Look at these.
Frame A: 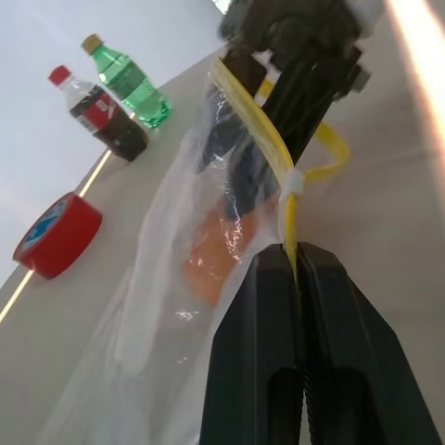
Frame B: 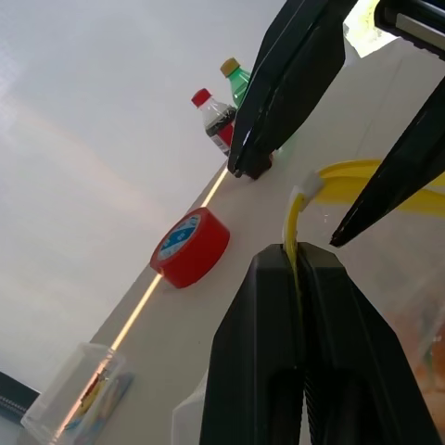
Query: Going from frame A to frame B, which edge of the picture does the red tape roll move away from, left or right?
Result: left
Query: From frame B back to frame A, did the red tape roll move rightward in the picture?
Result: no
